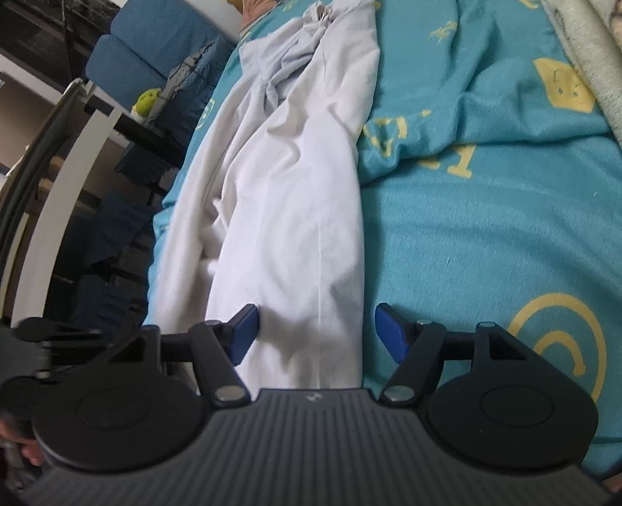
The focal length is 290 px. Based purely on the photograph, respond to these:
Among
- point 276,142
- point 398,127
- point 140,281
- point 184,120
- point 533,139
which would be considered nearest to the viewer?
point 533,139

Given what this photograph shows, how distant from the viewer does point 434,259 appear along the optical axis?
6.35 inches

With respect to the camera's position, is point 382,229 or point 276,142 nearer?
point 382,229

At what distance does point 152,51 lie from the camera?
3.288 feet

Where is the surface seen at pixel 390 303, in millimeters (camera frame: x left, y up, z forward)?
(-45, -36, 167)

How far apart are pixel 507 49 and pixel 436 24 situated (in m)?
0.101

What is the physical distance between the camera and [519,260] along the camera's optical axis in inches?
5.11

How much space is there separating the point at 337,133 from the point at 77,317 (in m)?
1.189

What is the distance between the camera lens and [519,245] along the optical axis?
133 millimetres

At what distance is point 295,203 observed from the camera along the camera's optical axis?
19.7cm

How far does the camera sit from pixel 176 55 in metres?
1.057

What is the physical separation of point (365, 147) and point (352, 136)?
0.045 ft

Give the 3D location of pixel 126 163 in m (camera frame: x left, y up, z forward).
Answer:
(0.924, 0.386, 1.148)

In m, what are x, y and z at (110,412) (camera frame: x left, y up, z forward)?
(0.044, -0.036, 0.042)

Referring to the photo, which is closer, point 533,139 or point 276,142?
point 533,139

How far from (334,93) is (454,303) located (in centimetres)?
22.0

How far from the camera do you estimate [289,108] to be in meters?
0.270

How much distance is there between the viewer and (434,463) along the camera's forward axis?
36mm

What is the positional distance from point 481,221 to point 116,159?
68.16 inches

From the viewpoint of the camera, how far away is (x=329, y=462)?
0.039 m

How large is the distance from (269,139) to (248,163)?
3.1 cm

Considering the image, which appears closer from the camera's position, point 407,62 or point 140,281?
point 407,62

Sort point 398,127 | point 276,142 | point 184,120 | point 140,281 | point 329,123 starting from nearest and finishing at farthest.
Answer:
1. point 398,127
2. point 329,123
3. point 276,142
4. point 184,120
5. point 140,281
